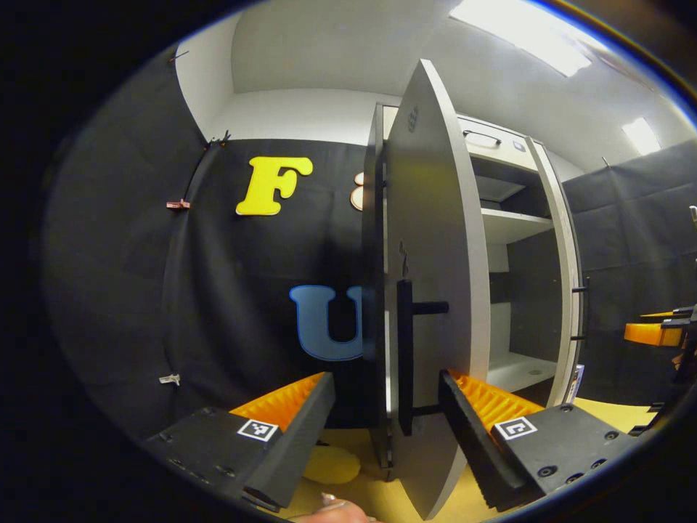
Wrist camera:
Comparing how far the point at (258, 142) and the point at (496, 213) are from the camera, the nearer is the point at (496, 213).
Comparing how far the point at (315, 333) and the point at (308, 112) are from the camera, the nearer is the point at (315, 333).
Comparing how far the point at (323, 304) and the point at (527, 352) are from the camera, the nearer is the point at (527, 352).
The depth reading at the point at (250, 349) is 75 cm.
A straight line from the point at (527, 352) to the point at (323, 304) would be 75 cm long.
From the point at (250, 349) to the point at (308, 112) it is 137 cm.
